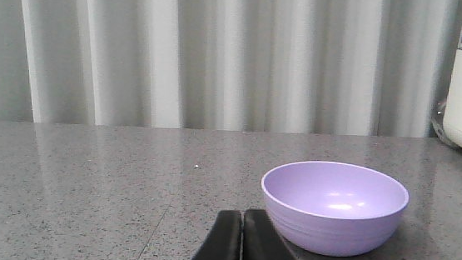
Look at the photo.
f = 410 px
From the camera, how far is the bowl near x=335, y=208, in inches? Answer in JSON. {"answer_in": 17.2}
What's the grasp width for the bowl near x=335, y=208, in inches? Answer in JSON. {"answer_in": 4.5}
